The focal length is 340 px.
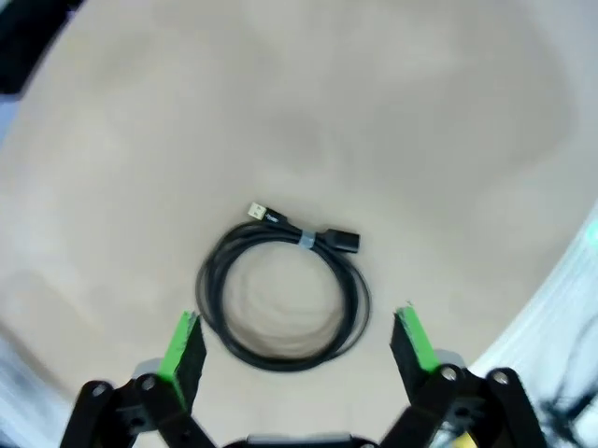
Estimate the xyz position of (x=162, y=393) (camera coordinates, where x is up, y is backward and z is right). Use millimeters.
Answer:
(-48, -87, -40)

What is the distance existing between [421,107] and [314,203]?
0.133 m

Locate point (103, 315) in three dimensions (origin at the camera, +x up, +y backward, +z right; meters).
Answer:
(-0.092, -0.317, -0.212)

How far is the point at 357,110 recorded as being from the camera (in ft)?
0.924

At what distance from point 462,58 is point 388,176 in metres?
0.143

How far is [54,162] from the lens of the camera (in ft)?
0.927

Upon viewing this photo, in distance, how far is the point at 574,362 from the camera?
0.529 meters

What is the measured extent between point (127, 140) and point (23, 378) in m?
0.338

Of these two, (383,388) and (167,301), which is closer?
(167,301)

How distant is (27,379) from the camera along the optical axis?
1.003ft

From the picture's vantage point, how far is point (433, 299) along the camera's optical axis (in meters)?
0.320

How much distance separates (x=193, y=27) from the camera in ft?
0.859

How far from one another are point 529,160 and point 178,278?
1.235ft

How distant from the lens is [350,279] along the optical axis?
11.74 inches

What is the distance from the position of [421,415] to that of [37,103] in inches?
16.22

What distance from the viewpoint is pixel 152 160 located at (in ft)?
0.939

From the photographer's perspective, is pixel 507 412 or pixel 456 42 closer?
pixel 507 412

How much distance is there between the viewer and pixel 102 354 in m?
0.327

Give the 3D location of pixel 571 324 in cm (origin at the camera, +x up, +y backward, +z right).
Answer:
(-19.0, -50.6, 55.0)

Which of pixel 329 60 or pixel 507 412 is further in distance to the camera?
pixel 329 60

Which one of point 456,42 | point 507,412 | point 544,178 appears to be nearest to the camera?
point 507,412

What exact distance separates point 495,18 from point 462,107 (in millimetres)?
118

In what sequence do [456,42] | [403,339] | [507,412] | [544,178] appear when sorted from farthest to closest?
1. [544,178]
2. [456,42]
3. [403,339]
4. [507,412]
